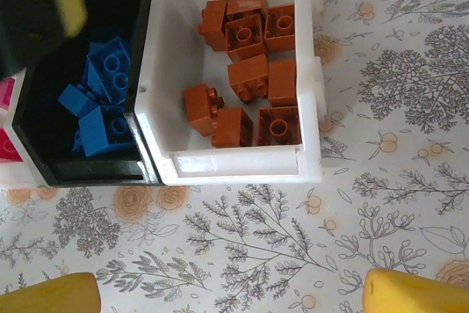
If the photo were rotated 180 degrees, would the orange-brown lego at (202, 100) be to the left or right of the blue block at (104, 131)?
left
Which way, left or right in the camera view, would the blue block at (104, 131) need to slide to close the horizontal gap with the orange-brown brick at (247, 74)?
right
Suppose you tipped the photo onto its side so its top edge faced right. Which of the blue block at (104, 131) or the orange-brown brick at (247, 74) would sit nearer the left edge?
the blue block
